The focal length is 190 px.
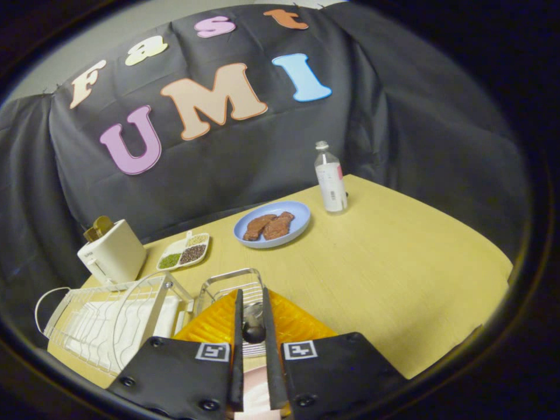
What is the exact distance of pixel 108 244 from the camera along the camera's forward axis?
34.4cm

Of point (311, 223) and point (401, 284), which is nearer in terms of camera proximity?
point (401, 284)

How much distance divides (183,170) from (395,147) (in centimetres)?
96.1

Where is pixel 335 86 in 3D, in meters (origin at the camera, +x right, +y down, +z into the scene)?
(0.267, -0.610, 0.629)

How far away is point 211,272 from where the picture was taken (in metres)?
0.398

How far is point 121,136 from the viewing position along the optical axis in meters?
0.568

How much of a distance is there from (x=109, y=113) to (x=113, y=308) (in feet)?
3.059

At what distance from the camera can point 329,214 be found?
497mm

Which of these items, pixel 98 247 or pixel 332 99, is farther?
pixel 332 99

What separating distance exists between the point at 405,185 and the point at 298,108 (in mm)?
619

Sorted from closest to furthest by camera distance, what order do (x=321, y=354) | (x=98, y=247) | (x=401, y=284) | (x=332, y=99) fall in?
(x=321, y=354) → (x=401, y=284) → (x=98, y=247) → (x=332, y=99)

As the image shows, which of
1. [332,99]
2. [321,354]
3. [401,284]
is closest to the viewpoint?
[321,354]

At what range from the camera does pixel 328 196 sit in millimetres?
468

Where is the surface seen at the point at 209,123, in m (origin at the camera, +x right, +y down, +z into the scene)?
(-0.265, -0.400, 0.654)

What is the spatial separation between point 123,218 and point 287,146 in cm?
86.6

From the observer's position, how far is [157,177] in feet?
2.272

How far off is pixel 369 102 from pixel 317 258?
2.663ft

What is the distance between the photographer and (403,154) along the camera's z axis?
710 millimetres

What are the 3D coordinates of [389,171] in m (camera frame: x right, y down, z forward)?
(0.525, -0.209, 0.784)

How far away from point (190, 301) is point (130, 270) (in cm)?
26.4

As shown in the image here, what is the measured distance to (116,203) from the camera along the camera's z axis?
67.6 centimetres

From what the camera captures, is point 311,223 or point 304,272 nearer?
point 304,272

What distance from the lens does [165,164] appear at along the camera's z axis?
68.1 cm
